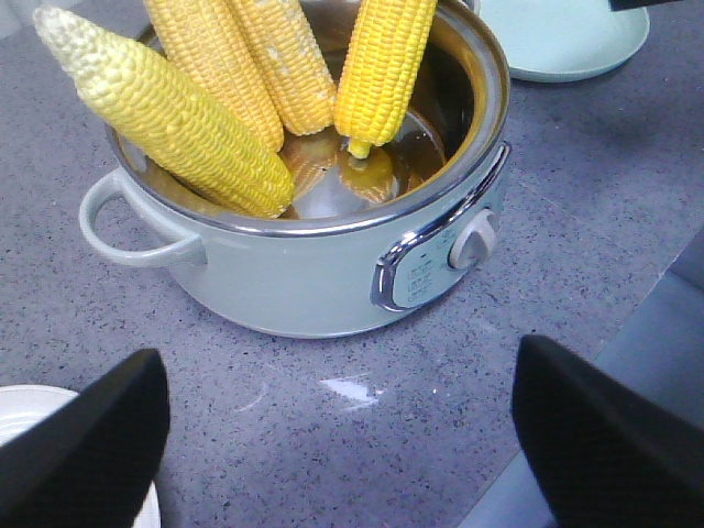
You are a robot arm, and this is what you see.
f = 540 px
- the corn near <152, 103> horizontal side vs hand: left
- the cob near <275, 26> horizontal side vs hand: left
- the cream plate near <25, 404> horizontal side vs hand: left
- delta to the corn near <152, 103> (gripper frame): left by 0.086 m / up by 0.038 m / forward by 0.163 m
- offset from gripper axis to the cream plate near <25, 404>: left by 0.186 m / down by 0.140 m
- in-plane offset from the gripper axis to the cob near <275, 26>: left by 0.038 m / up by 0.071 m
